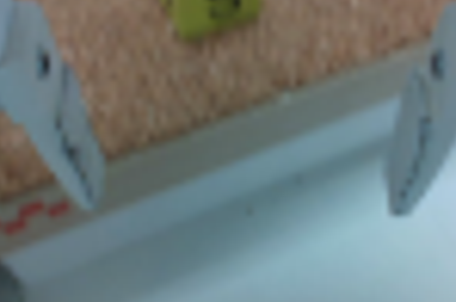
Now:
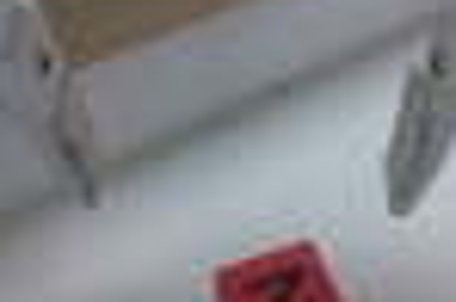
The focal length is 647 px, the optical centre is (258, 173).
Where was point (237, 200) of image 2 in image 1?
[248, 282]
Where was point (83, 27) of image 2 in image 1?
[139, 182]
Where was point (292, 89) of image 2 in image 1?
[303, 180]
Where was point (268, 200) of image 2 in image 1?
[273, 284]
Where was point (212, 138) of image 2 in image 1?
[232, 222]
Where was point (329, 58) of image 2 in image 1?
[338, 153]
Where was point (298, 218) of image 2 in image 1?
out of view
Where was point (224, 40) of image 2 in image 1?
[250, 159]
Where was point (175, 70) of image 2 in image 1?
[207, 182]
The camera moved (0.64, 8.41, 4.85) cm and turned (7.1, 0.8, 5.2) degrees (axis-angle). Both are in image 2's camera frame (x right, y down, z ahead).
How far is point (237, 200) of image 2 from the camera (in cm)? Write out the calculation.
In image 1: (248, 282)
Lens distortion: small
With the camera's turn undone = (248, 282) rotated by (-7.1, -0.8, -5.2) degrees = (252, 367)
Shift in y = 367 - 200 = 167 px
Pixels from centre = 367 - 173 = 194 px
Depth = (focal length × move down - pixels from centre × move ahead) / shift = (647 × 8.41 - 194 × 4.85) / 167 = (5441.27 - 940.9) / 167 = 4500.37 / 167 = 26.9 cm
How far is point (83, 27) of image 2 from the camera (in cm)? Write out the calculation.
In image 1: (139, 182)
Lens distortion: small
With the camera's turn undone = (139, 182) rotated by (-7.1, -0.8, -5.2) degrees = (133, 274)
Shift in y = 274 - 27 = 247 px
Pixels from centre = 274 - 173 = 101 px
Depth = (focal length × move down - pixels from centre × move ahead) / shift = (647 × 8.41 - 101 × 4.85) / 247 = (5441.27 - 489.85) / 247 = 4951.42 / 247 = 20.0 cm
